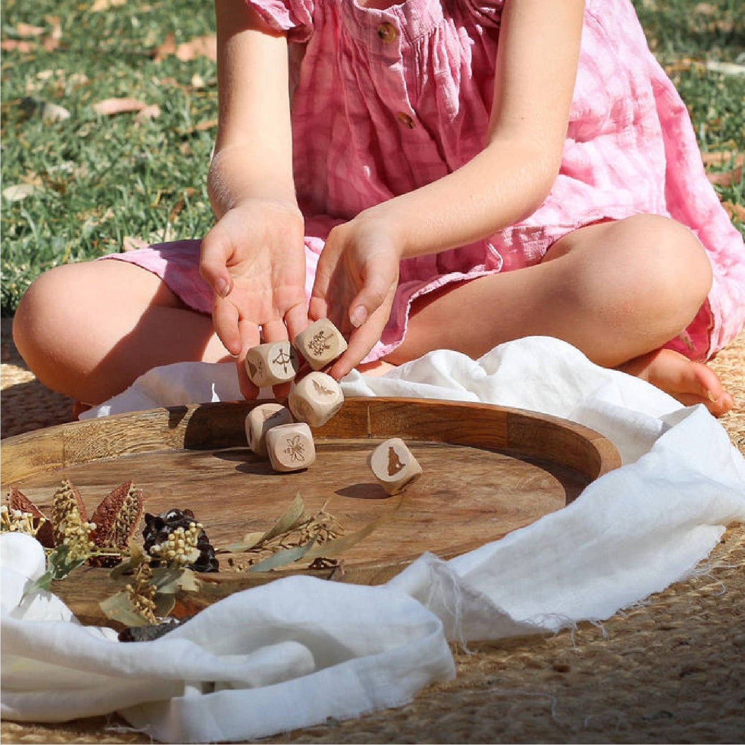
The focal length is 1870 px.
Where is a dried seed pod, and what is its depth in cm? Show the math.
Location: (168, 527)
Edges: (145, 516), (219, 565)
Apparent size = sqrt((219 - 145)**2 + (565 - 516)**2) = 89 px
Real size ~ 5.2 cm
Distance = focal length * real size / apparent size = 1870 * 5.2 / 89 = 109.3 cm
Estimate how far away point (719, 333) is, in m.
1.572
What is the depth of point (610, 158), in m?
1.583
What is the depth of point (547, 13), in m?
1.446
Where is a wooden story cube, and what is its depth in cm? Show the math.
Location: (394, 465)
Edges: (382, 443), (404, 485)
Apparent size = sqrt((404 - 382)**2 + (485 - 443)**2) = 47 px
Real size ~ 3.1 cm
Distance = focal length * real size / apparent size = 1870 * 3.1 / 47 = 123.3 cm
